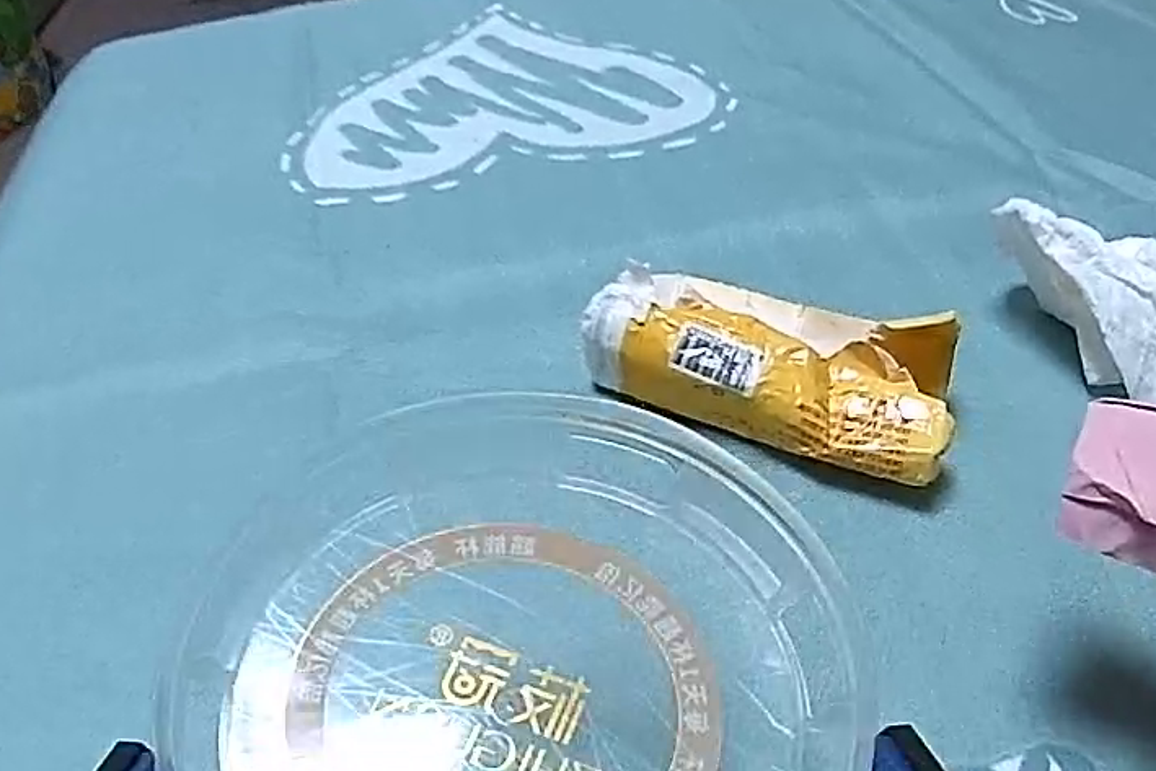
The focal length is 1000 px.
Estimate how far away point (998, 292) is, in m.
0.26
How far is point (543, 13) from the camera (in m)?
0.42
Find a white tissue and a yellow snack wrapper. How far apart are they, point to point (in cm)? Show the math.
White tissue: pixel (1133, 300), depth ~ 21.5 cm
Yellow snack wrapper: pixel (835, 388), depth ~ 21.5 cm
Difference in the image plane ~ 8.8 cm
Depth difference = 21.5 - 21.5 = 0.0 cm
Total distance = sqrt(difference in the image plane**2 + depth difference**2) = sqrt(8.8**2 + 0.0**2) = 8.8 cm
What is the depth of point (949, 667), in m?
0.18
